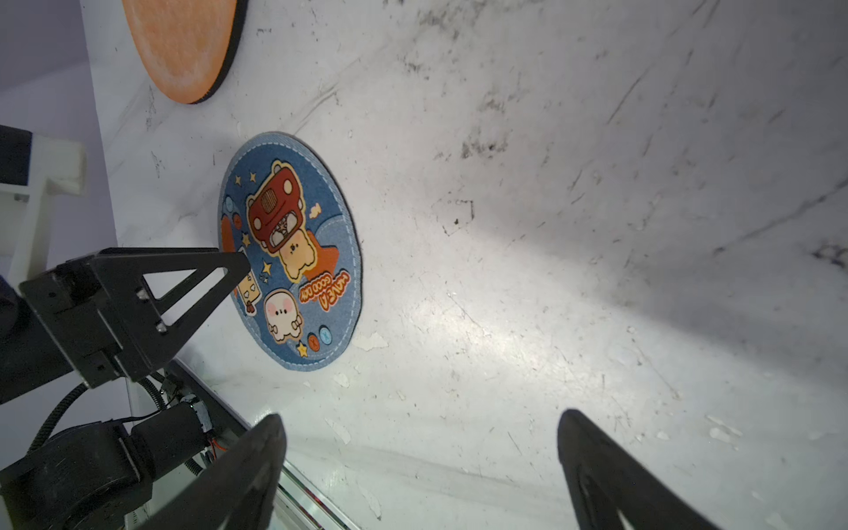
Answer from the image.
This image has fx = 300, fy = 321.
<question>what correction lines the end effector up with the sheep-print coaster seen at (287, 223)? horizontal and vertical
Answer in metres. Round it.</question>
<answer>Left 0.11 metres / up 0.01 metres</answer>
<question>Does the TCP fall short of the sheep-print coaster after 0.08 metres along its heading? (Y/N)</question>
<answer>Y</answer>
